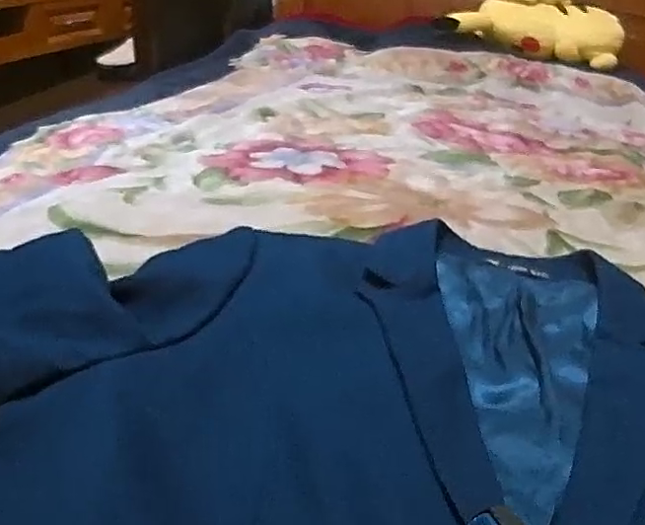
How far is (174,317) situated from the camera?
12.22 inches

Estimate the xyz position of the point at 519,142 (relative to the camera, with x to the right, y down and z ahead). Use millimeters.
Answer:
(299, -183, 874)

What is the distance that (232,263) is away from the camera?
0.366 meters

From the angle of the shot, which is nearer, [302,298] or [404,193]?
[302,298]

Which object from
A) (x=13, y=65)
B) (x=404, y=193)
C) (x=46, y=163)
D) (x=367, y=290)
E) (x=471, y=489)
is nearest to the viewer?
(x=471, y=489)

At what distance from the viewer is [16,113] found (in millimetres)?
1318

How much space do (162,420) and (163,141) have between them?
0.587m

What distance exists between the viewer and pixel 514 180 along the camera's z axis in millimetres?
667

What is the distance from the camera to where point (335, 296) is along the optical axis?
1.171ft

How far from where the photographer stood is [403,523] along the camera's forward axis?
8.49 inches

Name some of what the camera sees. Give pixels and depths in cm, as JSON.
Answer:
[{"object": "navy blue blazer", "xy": [279, 467], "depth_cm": 22.9}, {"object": "yellow plush toy", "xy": [536, 23], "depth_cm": 141.7}]

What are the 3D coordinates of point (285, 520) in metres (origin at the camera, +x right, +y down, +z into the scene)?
(-0.011, 0.093, 0.206)

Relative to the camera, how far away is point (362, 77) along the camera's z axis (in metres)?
1.268

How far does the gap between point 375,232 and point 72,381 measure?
0.307 metres

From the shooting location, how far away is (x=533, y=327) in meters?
0.360

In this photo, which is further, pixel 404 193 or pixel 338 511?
pixel 404 193

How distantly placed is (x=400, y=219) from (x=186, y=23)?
1.063 meters

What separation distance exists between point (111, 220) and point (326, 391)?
30.5 centimetres
